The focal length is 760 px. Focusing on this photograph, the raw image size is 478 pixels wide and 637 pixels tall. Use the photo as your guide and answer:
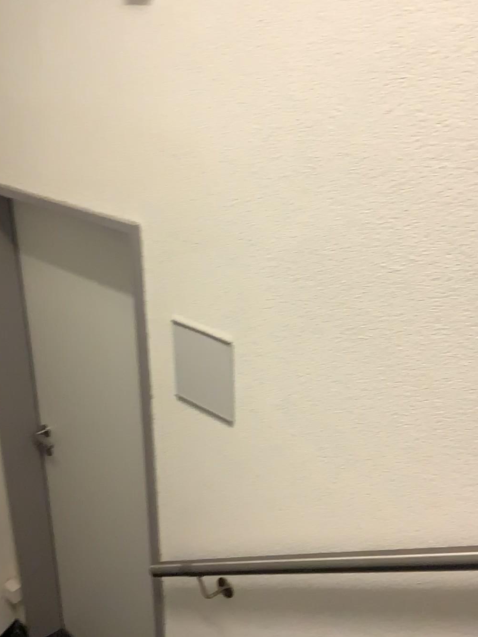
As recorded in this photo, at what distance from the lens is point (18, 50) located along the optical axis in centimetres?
198

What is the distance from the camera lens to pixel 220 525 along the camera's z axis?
1.91 meters

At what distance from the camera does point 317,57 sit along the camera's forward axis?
133 cm

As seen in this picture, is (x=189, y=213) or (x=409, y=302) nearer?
(x=409, y=302)

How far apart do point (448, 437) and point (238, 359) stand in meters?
0.52

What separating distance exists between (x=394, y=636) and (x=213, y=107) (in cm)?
116

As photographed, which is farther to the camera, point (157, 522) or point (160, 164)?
point (157, 522)

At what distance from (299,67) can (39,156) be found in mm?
947

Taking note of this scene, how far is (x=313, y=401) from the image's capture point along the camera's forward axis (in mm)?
1564

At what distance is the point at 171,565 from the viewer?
214 cm

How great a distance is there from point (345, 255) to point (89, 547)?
1.88 metres

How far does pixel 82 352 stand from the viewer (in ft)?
8.06

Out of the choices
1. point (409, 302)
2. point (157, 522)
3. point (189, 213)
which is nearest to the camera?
point (409, 302)

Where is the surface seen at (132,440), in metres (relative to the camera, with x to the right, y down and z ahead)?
(-0.33, 0.38, 2.36)

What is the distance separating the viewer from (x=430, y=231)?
4.15ft

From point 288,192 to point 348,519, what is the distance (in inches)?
27.1

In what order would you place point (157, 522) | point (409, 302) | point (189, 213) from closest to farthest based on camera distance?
point (409, 302)
point (189, 213)
point (157, 522)

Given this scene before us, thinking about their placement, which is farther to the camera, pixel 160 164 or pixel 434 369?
pixel 160 164

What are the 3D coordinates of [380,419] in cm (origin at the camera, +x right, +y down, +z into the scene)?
(27, 19, 145)

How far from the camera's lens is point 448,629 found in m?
1.48

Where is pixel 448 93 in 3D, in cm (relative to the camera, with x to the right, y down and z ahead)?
(32, -35, 118)

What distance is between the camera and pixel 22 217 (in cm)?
247

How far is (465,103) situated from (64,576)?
2615mm
